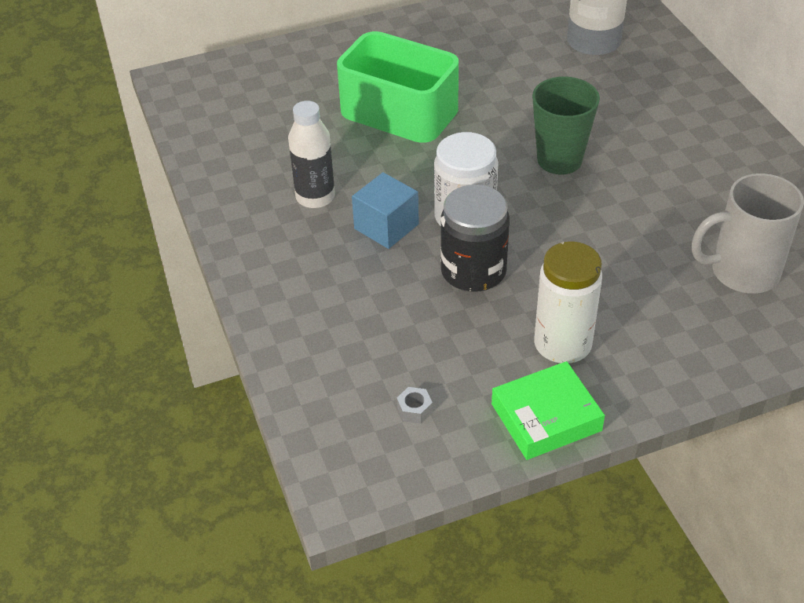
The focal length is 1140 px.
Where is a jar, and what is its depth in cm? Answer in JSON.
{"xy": [474, 238], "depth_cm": 122.5}
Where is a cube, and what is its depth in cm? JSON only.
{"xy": [385, 210], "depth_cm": 130.6}
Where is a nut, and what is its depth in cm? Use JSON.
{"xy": [414, 397], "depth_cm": 117.9}
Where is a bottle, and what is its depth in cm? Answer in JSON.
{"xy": [311, 157], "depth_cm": 133.4}
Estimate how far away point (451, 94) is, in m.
1.469
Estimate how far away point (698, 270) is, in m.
1.304
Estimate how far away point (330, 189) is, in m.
1.387
